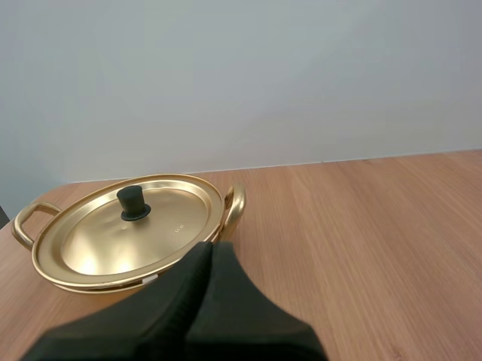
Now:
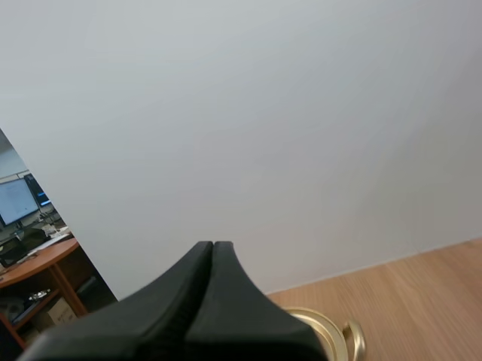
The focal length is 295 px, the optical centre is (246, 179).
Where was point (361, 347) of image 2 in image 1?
[239, 206]
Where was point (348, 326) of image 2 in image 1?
[232, 191]
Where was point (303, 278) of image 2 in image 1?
[201, 165]
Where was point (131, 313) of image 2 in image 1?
on the gripper
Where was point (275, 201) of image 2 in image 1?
[189, 64]
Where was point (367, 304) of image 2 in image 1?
[260, 194]
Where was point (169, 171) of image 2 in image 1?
out of view
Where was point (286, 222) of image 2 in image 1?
[197, 94]
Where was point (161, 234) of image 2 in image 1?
[35, 71]
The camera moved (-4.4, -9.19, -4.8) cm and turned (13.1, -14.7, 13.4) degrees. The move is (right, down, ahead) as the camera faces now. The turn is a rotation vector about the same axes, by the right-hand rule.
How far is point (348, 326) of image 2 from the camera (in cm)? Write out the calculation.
Same point in image 1: (232, 191)
Lens distortion: small
With the camera's turn undone = (232, 191) rotated by (-13.1, 14.7, -13.4) degrees = (321, 255)
Shift in y = 255 - 326 = -71 px
Pixels from centre = 255 - 179 = 76 px
Depth = (focal length · move down - pixels from centre · move ahead) / shift = (295 · (-9.19) - 76 · (-4.8)) / (-71) = (-2711.05 - (-364.8)) / (-71) = -2346.25 / (-71) = 33.0 cm
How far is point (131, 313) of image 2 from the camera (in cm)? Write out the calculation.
Same point in image 1: it moves with the camera, so can't triangulate
Depth by eye ≈ 6.2 cm
